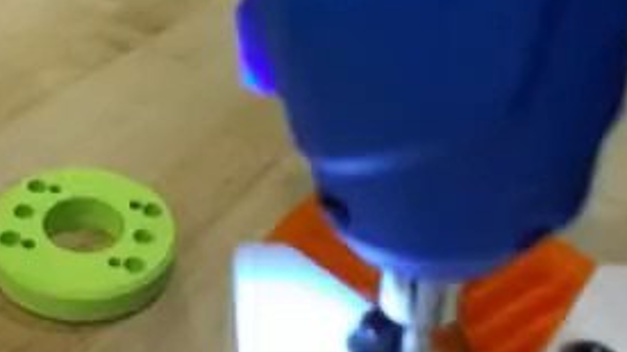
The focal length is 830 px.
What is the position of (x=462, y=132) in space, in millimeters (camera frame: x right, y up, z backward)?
(14, 4, -84)

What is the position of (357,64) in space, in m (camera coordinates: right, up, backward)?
(0.004, 0.011, -0.083)

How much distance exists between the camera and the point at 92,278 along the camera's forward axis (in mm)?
343

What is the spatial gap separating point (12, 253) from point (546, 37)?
30.5 centimetres

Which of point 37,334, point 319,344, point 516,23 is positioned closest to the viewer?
point 516,23

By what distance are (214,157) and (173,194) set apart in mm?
40

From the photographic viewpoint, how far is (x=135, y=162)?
43.2 cm

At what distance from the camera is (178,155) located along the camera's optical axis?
44.5 cm

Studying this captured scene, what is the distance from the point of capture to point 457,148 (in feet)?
0.279

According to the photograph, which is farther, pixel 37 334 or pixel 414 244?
pixel 37 334

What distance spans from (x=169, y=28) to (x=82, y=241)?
215 mm

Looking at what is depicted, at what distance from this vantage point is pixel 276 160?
0.461 metres

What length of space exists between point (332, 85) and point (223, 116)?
0.399 meters

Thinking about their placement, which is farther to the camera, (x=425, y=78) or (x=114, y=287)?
(x=114, y=287)

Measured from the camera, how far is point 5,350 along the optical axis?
326 mm

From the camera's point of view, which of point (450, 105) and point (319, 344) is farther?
point (319, 344)

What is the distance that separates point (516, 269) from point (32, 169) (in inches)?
13.22

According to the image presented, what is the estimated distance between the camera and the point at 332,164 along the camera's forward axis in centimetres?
9.2

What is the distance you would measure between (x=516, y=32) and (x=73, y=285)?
0.956ft

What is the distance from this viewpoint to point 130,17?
55.0 centimetres

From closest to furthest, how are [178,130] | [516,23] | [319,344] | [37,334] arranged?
[516,23] < [319,344] < [37,334] < [178,130]

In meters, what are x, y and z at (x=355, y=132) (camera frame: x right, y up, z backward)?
(0.004, 0.005, -0.088)

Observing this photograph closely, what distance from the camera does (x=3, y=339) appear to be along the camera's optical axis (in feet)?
1.081
